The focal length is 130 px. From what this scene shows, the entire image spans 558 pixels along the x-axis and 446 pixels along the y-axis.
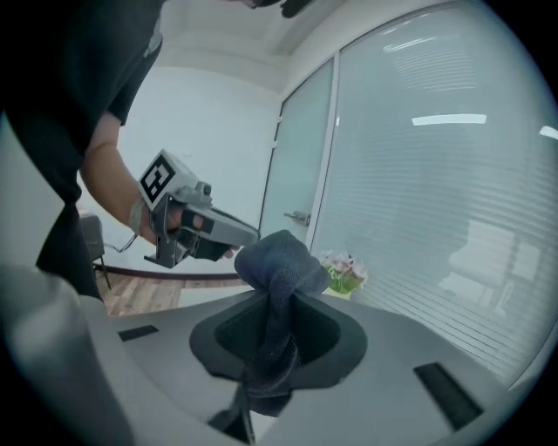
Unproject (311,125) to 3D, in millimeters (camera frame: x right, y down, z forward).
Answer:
(225, -701, 792)

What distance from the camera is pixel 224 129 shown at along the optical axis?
113.7cm

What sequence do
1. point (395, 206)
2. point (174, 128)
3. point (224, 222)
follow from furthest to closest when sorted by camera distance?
1. point (174, 128)
2. point (395, 206)
3. point (224, 222)

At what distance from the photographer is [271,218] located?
1288mm

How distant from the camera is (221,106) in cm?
104.5

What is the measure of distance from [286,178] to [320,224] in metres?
0.564

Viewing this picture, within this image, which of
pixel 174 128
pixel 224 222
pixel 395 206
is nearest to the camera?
pixel 224 222

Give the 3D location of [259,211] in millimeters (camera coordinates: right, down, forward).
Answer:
(-238, -144, 1507)

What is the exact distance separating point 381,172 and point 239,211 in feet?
4.283

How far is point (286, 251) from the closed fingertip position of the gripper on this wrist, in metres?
0.033

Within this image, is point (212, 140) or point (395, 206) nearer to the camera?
point (395, 206)

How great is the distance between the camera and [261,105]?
1196 mm

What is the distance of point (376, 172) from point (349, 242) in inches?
12.21

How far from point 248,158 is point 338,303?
4.922 feet

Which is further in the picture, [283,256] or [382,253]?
[382,253]

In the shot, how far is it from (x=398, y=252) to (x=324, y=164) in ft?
1.793

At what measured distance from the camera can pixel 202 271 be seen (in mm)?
1383

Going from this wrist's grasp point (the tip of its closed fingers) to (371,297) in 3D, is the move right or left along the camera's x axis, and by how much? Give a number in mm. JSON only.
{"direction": "right", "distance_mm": 351}

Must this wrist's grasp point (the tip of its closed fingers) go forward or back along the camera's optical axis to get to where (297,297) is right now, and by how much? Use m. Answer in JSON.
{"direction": "back", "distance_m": 0.024}

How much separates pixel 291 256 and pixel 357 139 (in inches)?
26.32

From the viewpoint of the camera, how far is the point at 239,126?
3.883ft

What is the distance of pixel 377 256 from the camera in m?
0.406

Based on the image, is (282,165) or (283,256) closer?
(283,256)

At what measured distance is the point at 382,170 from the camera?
40.5 centimetres

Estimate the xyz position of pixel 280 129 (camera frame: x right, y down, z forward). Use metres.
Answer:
(0.005, -1.050, 1.279)

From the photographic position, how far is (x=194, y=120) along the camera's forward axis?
994 millimetres

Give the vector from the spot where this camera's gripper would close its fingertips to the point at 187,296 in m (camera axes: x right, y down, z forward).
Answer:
(-0.281, 0.174, 0.221)
